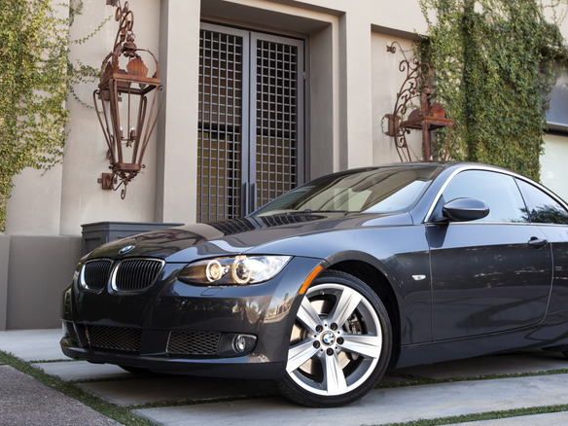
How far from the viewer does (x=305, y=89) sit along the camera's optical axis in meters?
9.80

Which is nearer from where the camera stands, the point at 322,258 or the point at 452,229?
the point at 322,258

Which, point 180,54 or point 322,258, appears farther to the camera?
point 180,54

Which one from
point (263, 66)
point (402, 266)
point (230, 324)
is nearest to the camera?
point (230, 324)

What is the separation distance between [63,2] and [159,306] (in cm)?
555

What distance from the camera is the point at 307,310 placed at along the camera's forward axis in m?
3.19

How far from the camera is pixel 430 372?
435 centimetres

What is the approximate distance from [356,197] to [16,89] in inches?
175

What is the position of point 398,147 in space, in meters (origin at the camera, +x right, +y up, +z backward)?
(1.64, 0.94, -9.81)

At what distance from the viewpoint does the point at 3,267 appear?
22.3 feet

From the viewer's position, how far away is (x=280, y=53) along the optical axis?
967cm

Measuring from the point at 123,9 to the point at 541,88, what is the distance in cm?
698

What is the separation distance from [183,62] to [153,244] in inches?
198

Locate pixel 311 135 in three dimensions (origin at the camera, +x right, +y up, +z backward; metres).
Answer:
(0.39, 1.10, -9.70)

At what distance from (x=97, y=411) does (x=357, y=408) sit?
1189 mm

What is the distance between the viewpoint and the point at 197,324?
3.03 meters

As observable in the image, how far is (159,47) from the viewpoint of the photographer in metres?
8.27

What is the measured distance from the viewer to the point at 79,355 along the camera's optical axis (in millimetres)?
3475

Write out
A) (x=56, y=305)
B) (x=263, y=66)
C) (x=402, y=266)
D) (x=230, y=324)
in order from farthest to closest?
1. (x=263, y=66)
2. (x=56, y=305)
3. (x=402, y=266)
4. (x=230, y=324)

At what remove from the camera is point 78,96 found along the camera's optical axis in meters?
7.62

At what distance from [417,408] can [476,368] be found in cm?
150

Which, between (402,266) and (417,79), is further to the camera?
(417,79)

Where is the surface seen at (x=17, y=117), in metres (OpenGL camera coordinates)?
(-2.75, 0.99, -7.08)
